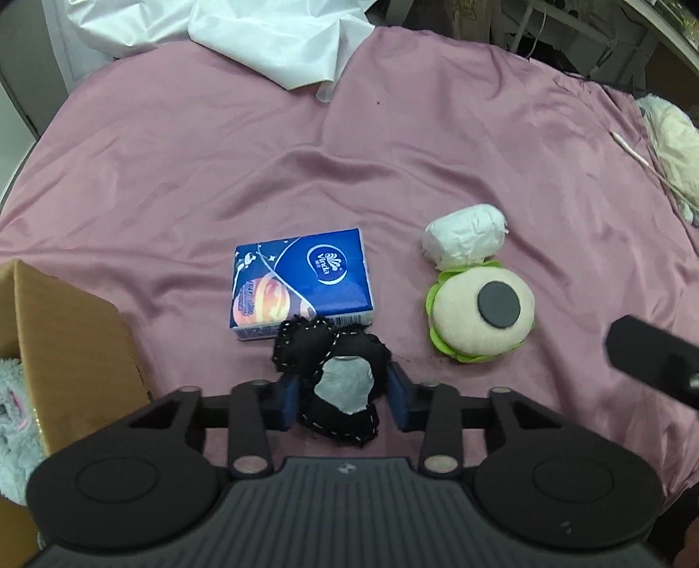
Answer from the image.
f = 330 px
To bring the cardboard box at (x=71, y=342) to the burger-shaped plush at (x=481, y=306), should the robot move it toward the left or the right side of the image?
right
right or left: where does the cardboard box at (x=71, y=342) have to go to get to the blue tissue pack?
right
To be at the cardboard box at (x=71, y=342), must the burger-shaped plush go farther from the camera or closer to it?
closer
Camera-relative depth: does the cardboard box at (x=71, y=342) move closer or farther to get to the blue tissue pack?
farther
